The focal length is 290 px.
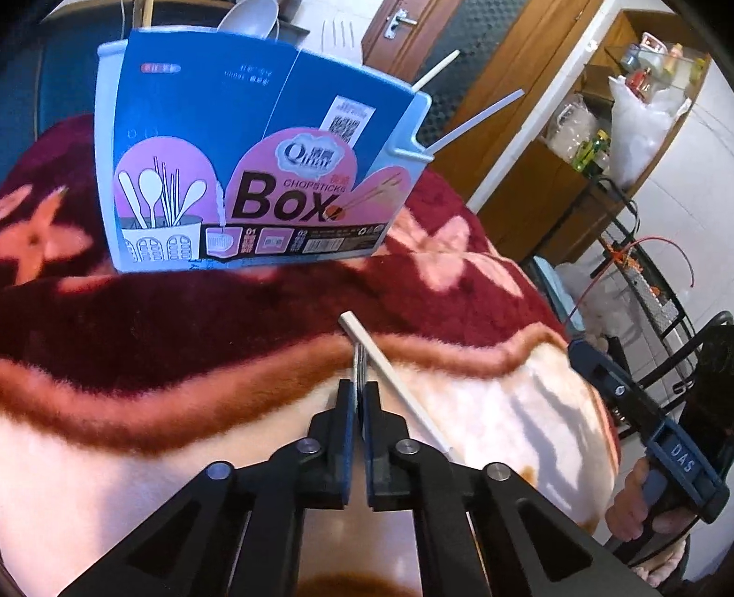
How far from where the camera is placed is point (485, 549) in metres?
0.047

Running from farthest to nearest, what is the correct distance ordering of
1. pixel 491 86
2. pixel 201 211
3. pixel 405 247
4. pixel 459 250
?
pixel 491 86 > pixel 459 250 > pixel 405 247 > pixel 201 211

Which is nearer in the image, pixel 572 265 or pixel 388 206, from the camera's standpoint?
pixel 388 206

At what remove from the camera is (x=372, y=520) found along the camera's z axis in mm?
94

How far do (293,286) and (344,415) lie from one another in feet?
0.278

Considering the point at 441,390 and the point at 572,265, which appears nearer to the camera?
the point at 441,390

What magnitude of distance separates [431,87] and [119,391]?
4.932 ft

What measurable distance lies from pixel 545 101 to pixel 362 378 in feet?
5.276

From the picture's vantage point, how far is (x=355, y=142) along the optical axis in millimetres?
119

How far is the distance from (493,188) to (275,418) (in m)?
1.543

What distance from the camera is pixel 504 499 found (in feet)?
0.173

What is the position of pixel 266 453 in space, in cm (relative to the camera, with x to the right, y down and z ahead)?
(-3.9, 6.0, 9.7)

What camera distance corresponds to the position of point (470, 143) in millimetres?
1254

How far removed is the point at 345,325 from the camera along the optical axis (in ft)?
0.490

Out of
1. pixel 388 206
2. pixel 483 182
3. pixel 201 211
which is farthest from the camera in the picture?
pixel 483 182

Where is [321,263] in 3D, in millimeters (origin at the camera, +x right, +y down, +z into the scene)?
(-28, -21, 177)

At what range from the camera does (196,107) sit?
2.94 inches

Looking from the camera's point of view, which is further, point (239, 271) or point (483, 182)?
point (483, 182)

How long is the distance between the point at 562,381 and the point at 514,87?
57.46 inches

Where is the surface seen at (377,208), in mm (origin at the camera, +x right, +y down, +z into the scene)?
(7, -55, 172)

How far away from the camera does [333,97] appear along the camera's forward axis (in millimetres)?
94

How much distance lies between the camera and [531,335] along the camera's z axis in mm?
237

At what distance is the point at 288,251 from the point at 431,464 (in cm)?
13.4
